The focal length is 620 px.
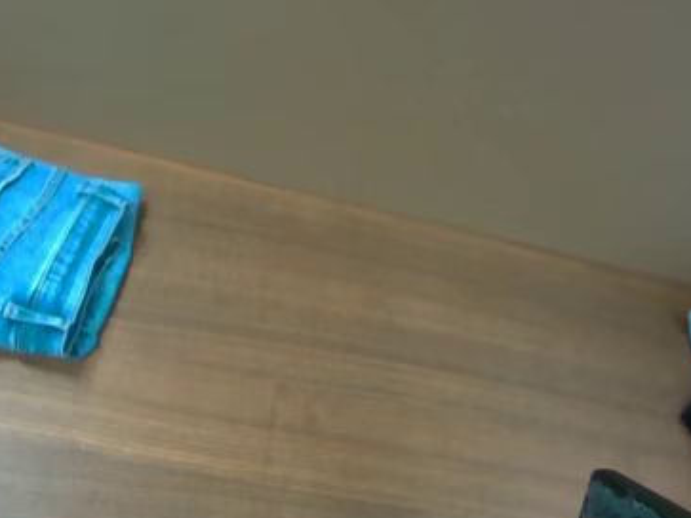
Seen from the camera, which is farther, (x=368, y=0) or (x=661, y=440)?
(x=661, y=440)

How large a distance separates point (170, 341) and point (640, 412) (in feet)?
1.690

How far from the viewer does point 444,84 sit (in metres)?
0.670

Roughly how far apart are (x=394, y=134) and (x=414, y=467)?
0.365m

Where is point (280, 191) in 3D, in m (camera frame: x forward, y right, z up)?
(0.759, -0.081, 0.082)

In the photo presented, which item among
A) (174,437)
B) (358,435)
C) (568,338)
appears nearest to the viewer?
(174,437)

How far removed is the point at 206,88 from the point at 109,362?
31.6 centimetres

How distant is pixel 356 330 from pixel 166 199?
0.261m

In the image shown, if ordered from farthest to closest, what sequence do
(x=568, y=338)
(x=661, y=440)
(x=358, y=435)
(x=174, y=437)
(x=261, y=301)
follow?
(x=568, y=338) → (x=661, y=440) → (x=261, y=301) → (x=358, y=435) → (x=174, y=437)

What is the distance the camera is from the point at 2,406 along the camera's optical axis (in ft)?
1.547

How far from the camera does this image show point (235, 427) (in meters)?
0.528

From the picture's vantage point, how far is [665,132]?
0.716m

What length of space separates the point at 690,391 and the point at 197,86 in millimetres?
665

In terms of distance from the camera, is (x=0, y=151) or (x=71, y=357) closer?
(x=71, y=357)

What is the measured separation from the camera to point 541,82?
0.671 meters

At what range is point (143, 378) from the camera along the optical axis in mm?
531

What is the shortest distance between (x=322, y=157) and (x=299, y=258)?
0.424ft

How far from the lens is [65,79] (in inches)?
25.86

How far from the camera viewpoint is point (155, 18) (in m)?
0.611

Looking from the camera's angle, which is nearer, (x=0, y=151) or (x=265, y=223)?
(x=0, y=151)

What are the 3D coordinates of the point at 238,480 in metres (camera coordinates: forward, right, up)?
(0.497, -0.089, -0.183)

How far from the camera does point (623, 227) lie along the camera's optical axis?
0.822 m

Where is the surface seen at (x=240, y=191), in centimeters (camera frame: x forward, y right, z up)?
(73.6, -12.7, 8.0)
